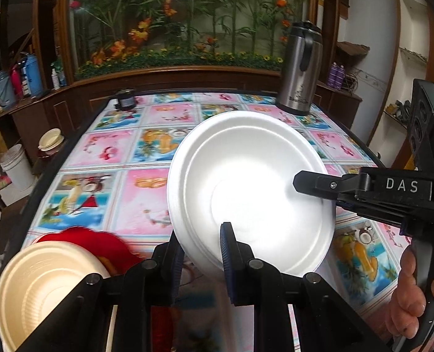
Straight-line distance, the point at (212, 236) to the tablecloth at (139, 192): 18.7cm.
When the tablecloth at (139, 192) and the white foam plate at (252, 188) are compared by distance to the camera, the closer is the white foam plate.
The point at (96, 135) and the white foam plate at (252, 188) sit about 40.8cm from each other.
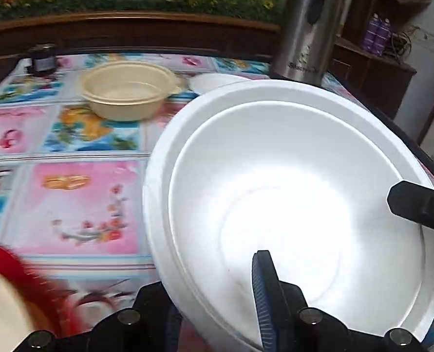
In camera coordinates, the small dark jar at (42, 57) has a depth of 47.5cm.
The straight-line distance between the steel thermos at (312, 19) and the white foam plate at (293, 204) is 46.2cm.
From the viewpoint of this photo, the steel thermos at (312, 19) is 48.6cm away.
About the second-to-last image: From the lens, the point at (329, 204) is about 14.0cm away.
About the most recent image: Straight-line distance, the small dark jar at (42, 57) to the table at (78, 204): 37.9cm.
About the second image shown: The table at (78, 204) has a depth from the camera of 27.6cm.
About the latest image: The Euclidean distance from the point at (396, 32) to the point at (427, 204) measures 178.7cm.
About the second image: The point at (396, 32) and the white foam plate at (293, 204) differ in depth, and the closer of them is the white foam plate at (293, 204).
